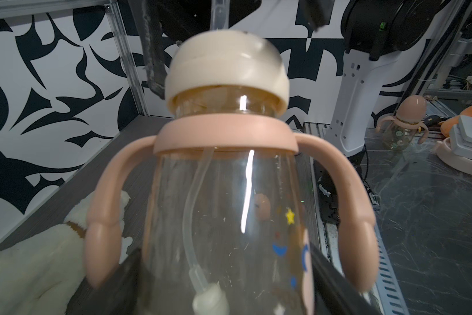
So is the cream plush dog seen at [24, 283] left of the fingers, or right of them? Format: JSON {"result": "left"}
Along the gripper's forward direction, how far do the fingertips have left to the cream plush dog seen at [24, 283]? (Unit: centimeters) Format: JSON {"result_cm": 10.7}
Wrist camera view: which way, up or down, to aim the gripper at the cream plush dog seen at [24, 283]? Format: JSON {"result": "down"}
